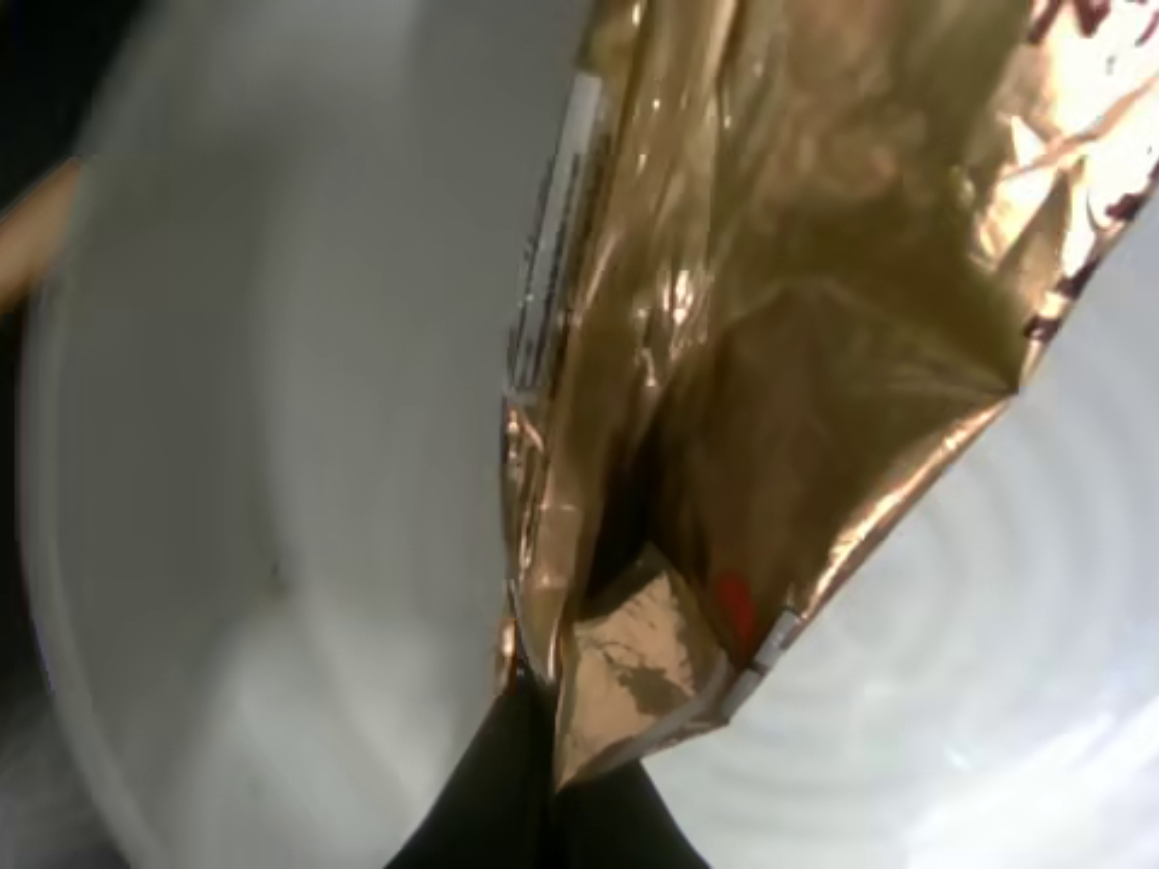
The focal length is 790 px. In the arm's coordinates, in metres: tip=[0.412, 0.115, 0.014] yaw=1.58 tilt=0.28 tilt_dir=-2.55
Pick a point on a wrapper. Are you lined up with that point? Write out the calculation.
Wrapper: pixel (858, 170)
Going straight down, the gripper lands at: (560, 673)
Offset right in the image: about 0.033 m
Offset up in the image: about 0.065 m
Image right, in the arm's axes = (cos(yaw), sin(yaw)) = (cos(1.58), sin(1.58)) = (-0.009, 1.000)
Image up, in the arm's axes = (-sin(yaw), cos(yaw)) = (-1.000, -0.009)
Move = offset right * image right + offset up * image up = 0.033 * (-0.009, 1.000) + 0.065 * (-1.000, -0.009) = (-0.065, 0.032) m
Goal = tip + move = (0.412, 0.115) + (-0.065, 0.032) = (0.347, 0.147) m
Length of the move = sqrt((-0.065)^2 + 0.032^2) = 0.072 m
Lined up (within 0.02 m)? 0.072 >= 0.02, so no
